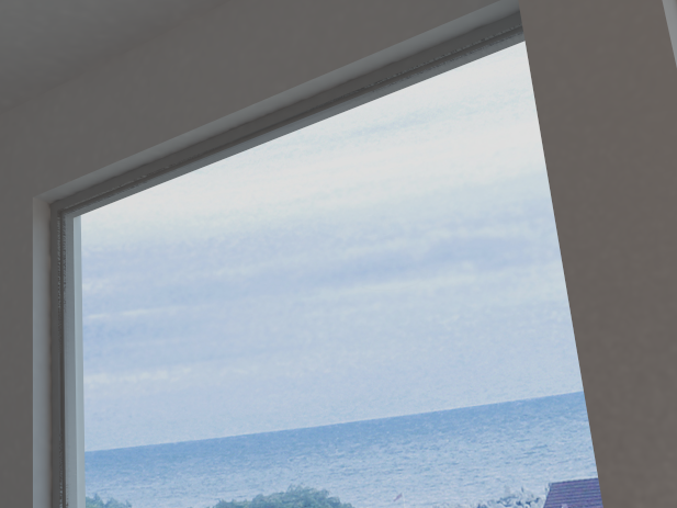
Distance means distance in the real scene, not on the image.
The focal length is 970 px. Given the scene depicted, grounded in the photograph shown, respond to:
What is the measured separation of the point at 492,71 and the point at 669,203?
99 centimetres

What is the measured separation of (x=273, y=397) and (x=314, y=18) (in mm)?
1438

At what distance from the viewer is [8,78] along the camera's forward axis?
4381mm

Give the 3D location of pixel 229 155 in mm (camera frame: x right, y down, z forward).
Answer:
(-442, -400, 3976)

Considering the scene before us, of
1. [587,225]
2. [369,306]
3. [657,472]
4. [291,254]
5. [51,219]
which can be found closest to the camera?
[657,472]

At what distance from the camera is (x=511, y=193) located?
3.25 meters

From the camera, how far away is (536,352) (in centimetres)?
307

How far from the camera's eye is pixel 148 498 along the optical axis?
376 centimetres

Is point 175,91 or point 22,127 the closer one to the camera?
point 175,91

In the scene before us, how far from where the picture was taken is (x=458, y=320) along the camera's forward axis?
324cm

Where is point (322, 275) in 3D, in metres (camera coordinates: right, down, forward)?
(-0.06, 0.08, 3.58)

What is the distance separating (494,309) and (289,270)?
0.86 m

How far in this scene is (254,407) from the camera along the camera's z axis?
3.60 metres

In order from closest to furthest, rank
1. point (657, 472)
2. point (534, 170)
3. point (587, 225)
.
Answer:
point (657, 472)
point (587, 225)
point (534, 170)

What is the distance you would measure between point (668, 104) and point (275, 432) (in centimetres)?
175

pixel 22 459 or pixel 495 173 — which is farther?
pixel 22 459

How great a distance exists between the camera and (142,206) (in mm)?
4181

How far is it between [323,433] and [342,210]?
2.70 feet

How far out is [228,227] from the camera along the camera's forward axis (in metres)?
3.88

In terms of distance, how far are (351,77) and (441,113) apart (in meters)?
0.41

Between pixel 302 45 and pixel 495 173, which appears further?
pixel 302 45

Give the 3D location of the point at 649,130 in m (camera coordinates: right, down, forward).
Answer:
(0.85, -0.34, 2.71)

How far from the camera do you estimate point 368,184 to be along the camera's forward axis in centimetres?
357
